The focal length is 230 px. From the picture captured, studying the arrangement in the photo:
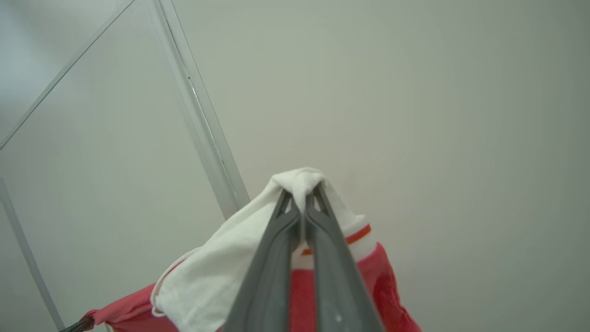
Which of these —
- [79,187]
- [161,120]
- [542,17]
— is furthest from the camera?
[79,187]

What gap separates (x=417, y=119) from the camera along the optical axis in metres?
0.357

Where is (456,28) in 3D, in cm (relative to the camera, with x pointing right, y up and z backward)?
(24.2, 20.3, -32.8)

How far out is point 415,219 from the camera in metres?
0.371

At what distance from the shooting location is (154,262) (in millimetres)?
591

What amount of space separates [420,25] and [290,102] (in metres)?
0.240

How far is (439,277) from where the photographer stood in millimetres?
366

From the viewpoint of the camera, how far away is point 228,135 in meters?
0.477

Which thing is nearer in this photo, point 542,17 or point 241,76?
point 542,17

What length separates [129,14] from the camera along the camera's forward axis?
539 mm

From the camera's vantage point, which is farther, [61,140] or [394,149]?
[61,140]

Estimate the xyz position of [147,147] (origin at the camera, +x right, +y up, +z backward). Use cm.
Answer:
(-36.5, 4.4, -55.8)

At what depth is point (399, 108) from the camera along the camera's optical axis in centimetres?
36.5

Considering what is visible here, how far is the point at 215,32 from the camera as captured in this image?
46.8 centimetres

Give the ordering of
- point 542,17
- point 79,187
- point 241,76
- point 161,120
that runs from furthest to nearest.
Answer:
1. point 79,187
2. point 161,120
3. point 241,76
4. point 542,17

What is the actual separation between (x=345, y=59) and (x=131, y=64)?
1.722 ft

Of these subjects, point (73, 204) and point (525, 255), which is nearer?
point (525, 255)

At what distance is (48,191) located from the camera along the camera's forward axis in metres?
0.736

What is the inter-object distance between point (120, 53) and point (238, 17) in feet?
1.141

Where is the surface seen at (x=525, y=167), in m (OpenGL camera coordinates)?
(0.332, -0.004, -0.313)

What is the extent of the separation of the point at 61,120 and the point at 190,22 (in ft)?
1.828

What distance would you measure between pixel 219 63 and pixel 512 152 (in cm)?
53.1

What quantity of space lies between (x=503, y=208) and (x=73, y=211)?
108.2cm
